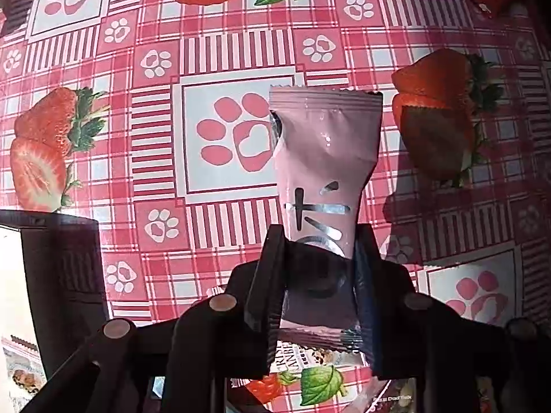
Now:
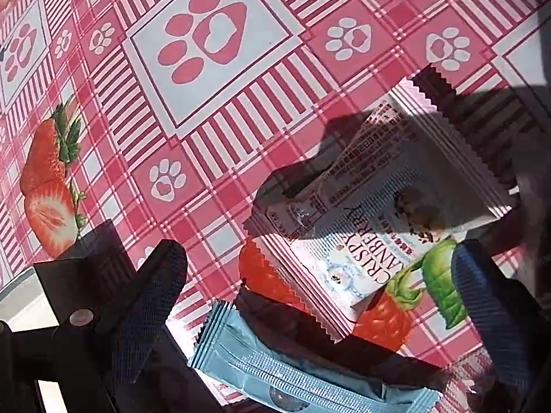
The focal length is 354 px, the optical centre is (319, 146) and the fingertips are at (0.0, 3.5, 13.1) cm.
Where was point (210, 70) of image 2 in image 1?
[234, 167]
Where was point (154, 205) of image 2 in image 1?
[143, 237]
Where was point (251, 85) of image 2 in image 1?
[257, 199]
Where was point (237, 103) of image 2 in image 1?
[241, 206]
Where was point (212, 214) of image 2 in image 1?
[186, 269]
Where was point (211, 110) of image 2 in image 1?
[220, 198]
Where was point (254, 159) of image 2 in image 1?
[233, 251]
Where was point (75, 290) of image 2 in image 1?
[45, 262]
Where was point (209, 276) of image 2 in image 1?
[162, 306]
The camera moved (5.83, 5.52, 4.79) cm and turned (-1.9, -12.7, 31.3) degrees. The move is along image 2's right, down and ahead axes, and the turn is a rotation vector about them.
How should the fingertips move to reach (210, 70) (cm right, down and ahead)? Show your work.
Match in image 1: (234, 167)
Lens distortion: small
Without the rotation = (234, 167) rotated by (1.9, 12.7, -31.3) degrees = (330, 175)
Shift in x = 330 − 210 = 120 px
Pixels from centre = 330 − 319 = 11 px
Depth = (focal length × move right − pixels from centre × move ahead) / shift = (354 × 5.83 − 11 × 4.79) / 120 = (2063.82 − 52.69) / 120 = 2011.13 / 120 = 16.8 cm
Right of the camera ≈ -5.5 cm
Down from the camera ≈ -3.8 cm
Offset = (right, down, depth) − fingertips = (-5.5, -3.8, 16.8) − (0.0, 3.5, 13.1) = (-5.5, -7.3, 3.7) cm
Between the fingers? no
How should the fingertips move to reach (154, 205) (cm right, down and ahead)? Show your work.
Match in image 1: (143, 237)
Lens distortion: noticeable, but triangulation still works here
Without the rotation = (143, 237) rotated by (1.9, 12.7, -31.3) degrees = (293, 272)
Shift in x = 293 − 154 = 139 px
Pixels from centre = 293 − 319 = -26 px
Depth = (focal length × move right − pixels from centre × move ahead) / shift = (354 × 5.83 − (-26) × 4.79) / 139 = (2063.82 − (-124.54)) / 139 = 2188.36 / 139 = 15.7 cm
Right of the camera ≈ -8.0 cm
Down from the camera ≈ 2.9 cm
Offset = (right, down, depth) − fingertips = (-8.0, 2.9, 15.7) − (0.0, 3.5, 13.1) = (-8.0, -0.6, 2.6) cm
Between the fingers? no
